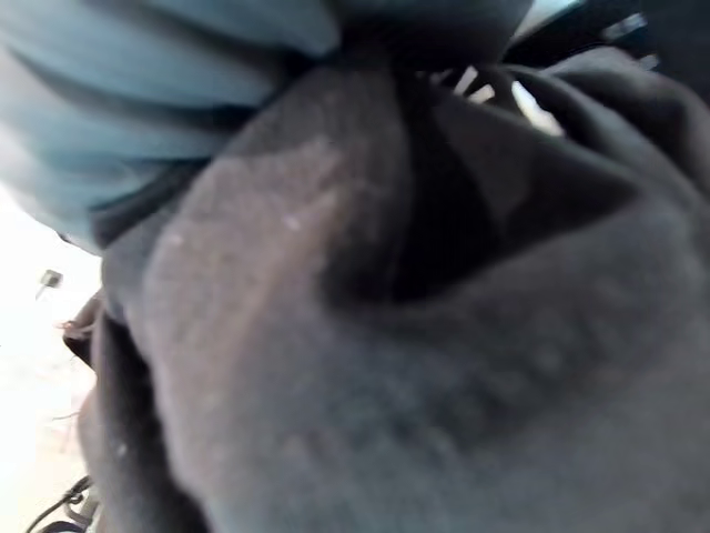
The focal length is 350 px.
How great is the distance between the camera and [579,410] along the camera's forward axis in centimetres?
6.3

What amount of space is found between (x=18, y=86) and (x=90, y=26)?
0.021m

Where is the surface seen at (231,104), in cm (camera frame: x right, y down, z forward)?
(-2.2, -3.7, 7.2)

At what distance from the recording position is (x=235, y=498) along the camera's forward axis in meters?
0.067

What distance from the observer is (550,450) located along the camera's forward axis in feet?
0.199

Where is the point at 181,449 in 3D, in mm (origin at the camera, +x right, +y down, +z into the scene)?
(-33, 35, 75)

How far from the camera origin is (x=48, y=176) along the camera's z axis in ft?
0.257

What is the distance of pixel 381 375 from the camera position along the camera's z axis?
0.066 m

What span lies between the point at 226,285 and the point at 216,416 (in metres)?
0.027

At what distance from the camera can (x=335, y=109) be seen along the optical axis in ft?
0.236

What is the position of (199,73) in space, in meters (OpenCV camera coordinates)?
(-0.025, -0.038, 0.064)

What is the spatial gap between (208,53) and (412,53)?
0.153ft

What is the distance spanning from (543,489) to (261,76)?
90 millimetres

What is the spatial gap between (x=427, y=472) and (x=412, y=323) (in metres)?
0.026

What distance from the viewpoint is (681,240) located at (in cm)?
6.6

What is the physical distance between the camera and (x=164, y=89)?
0.213 ft

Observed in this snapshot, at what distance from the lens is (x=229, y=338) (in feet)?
0.244

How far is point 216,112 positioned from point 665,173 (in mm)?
95
